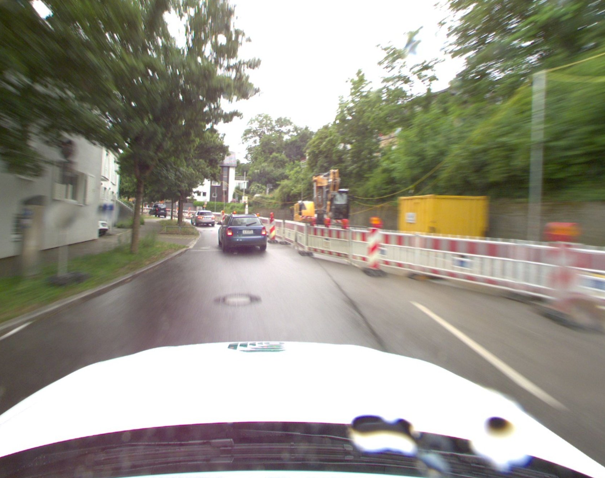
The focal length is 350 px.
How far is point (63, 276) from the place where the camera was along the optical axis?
6189mm

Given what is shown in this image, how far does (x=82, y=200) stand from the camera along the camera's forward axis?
42.2 feet

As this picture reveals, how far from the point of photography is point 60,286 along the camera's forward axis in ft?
19.3

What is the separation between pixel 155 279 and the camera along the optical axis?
7.72 m

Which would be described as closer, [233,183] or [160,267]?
[160,267]

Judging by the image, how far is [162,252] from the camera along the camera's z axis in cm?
1153

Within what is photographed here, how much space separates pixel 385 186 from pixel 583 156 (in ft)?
41.9

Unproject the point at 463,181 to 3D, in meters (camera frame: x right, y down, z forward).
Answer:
(6.84, -2.56, 16.27)

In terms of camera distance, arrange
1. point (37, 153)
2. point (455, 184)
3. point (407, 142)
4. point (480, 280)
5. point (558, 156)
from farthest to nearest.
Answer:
point (407, 142) → point (455, 184) → point (558, 156) → point (480, 280) → point (37, 153)

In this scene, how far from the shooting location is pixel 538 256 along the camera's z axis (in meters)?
7.01

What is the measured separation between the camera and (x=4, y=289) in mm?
5653

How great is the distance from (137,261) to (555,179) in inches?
528

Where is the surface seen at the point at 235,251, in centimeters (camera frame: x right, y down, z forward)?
(-263, 46, 1321)

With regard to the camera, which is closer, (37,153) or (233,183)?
(37,153)

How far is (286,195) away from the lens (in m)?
40.0

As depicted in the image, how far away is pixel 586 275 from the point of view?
8.22m

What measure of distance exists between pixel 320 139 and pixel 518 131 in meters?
20.6

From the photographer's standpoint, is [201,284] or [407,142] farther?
[407,142]

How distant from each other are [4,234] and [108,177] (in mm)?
22657

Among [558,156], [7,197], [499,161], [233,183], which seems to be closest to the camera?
[7,197]

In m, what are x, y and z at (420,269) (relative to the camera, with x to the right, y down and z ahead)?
(2.73, 0.68, 9.00)

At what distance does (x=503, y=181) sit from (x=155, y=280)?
13459mm

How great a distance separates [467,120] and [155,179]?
1371 centimetres
